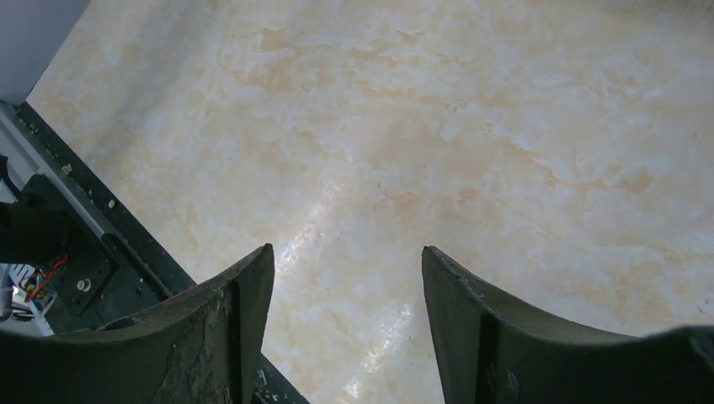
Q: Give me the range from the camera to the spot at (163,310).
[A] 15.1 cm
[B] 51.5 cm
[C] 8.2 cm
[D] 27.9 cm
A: C
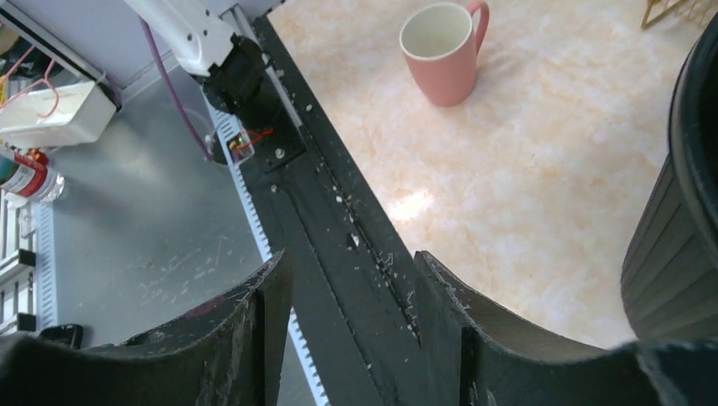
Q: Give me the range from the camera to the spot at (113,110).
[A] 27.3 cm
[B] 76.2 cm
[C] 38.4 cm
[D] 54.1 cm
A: B
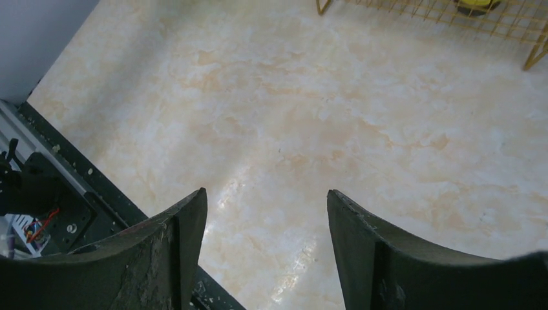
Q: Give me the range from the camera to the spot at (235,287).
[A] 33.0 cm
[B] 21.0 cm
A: A
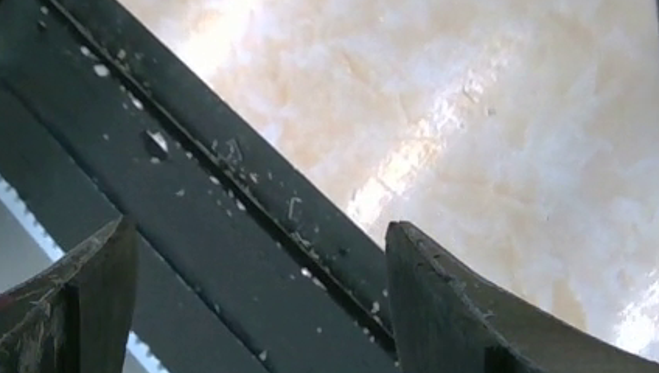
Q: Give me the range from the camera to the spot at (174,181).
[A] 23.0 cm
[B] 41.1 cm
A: B
